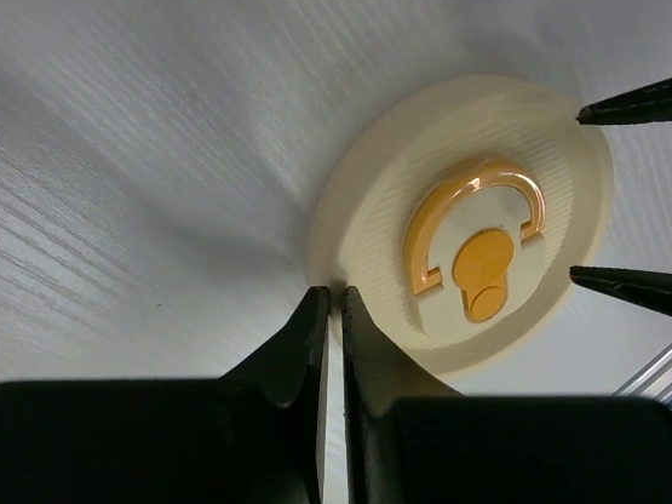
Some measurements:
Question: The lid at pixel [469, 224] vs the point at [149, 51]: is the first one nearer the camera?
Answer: No.

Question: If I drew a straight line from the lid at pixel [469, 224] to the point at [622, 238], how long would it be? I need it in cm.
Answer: 11.1 centimetres

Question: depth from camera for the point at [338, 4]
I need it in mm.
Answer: 119 millimetres from the camera.

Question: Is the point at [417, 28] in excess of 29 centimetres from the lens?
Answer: No.

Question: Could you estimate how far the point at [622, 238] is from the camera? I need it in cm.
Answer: About 22.1 centimetres.

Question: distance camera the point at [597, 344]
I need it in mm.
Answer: Somewhere near 263 millimetres.

